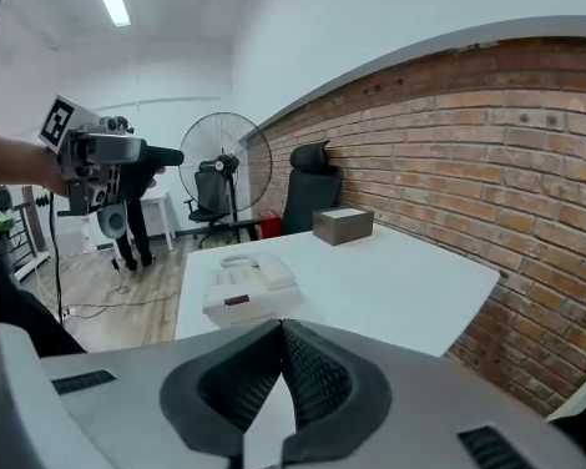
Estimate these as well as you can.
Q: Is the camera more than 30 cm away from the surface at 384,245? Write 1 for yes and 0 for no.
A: 1
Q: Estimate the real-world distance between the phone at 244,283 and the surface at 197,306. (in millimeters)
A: 128 mm
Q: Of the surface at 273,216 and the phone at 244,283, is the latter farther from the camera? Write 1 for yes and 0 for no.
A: 0
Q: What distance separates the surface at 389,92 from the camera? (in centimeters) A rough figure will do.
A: 66 cm
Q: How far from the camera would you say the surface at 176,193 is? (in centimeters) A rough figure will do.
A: 257 cm
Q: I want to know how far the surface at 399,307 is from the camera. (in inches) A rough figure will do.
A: 14 in
